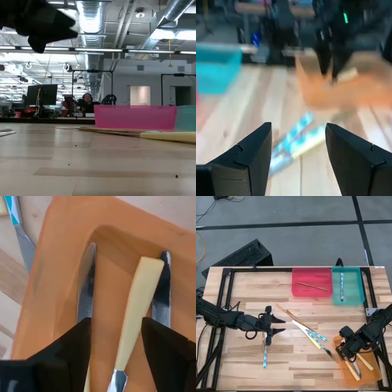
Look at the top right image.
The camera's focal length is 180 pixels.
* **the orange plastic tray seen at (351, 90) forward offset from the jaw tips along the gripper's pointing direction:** 292 millimeters.
